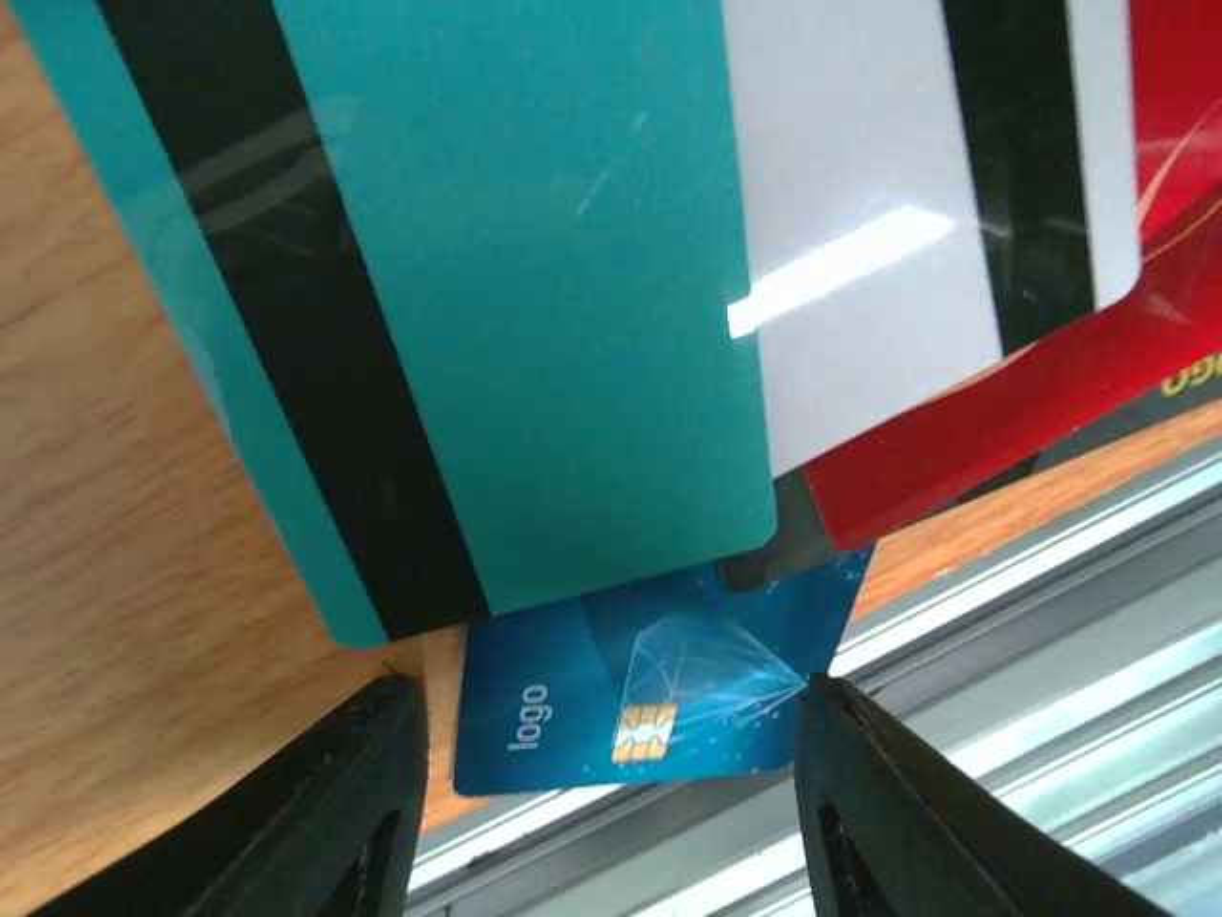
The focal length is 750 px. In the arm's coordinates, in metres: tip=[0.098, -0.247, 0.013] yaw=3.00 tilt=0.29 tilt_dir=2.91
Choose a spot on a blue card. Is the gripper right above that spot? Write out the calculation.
Blue card: at (669, 677)
Spot straight below the gripper: (598, 687)
Gap right in the image ≈ 0.010 m
Gap up in the image ≈ -0.001 m
Image right, in the arm's axes = (cos(yaw), sin(yaw)) = (cos(3.00), sin(3.00)) = (-0.990, 0.141)
Image up, in the arm's axes = (-sin(yaw), cos(yaw)) = (-0.141, -0.990)
Move = gap right × image right + gap up × image up = 0.010 × (-0.990, 0.141) + (-0.001) × (-0.141, -0.990) = (-0.010, 0.002) m
New position = tip + move = (0.098, -0.247) + (-0.010, 0.002) = (0.088, -0.245) m
Length of the move = √((-0.010)² + 0.002²) = 0.010 m
Lined up (within 0.02 m)? 0.010 < 0.02, so yes
